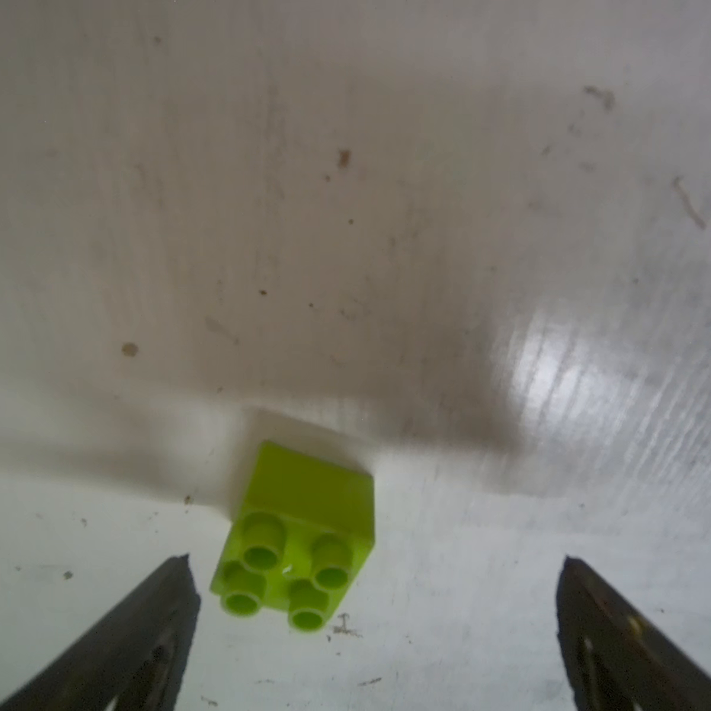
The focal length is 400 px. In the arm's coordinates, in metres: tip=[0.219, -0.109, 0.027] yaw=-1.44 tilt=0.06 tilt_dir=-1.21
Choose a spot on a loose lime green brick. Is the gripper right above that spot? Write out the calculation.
Loose lime green brick: pixel (300, 547)
Spot straight below the gripper: (371, 513)
Offset right in the image ≈ -0.018 m
Offset up in the image ≈ 0.010 m, ignoring height (the point only appears below the landing spot because of the viewpoint)
Image right, in the arm's axes = (cos(yaw), sin(yaw)) = (cos(-1.44), sin(-1.44)) = (0.130, -0.991)
Image up, in the arm's axes = (-sin(yaw), cos(yaw)) = (0.991, 0.130)
Move = offset right * image right + offset up * image up = -0.018 * (0.130, -0.991) + 0.010 * (0.991, 0.130) = (0.008, 0.019) m
Target = tip + move = (0.219, -0.109) + (0.008, 0.019) = (0.227, -0.090) m
Length of the move = sqrt(0.008^2 + 0.019^2) = 0.021 m
Lined up (within 0.02 m)? 0.021 >= 0.02, so no
